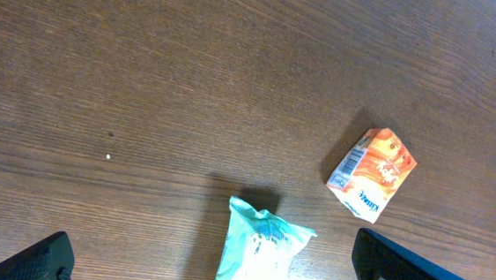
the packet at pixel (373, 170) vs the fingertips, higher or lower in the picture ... higher
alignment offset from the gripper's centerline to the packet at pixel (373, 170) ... right 144 mm / down 61 mm
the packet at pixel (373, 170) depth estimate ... 257 mm
